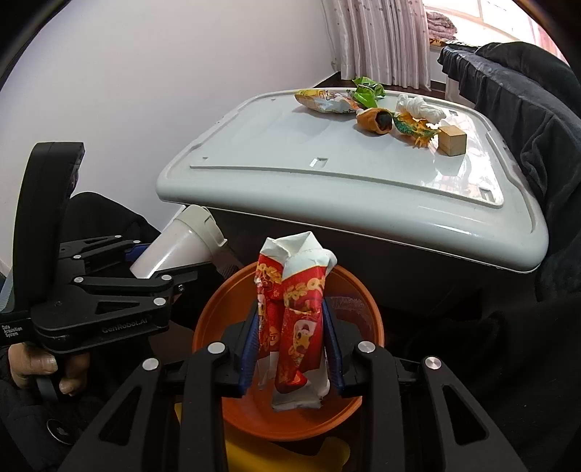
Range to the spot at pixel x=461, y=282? The depth is 279 mm.
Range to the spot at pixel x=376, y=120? The depth is 295 mm.
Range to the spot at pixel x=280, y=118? The depth is 406 mm.
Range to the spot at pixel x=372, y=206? The depth is 214 mm.
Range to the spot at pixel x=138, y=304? The depth is 95 mm.
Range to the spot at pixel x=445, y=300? The depth is 351 mm.
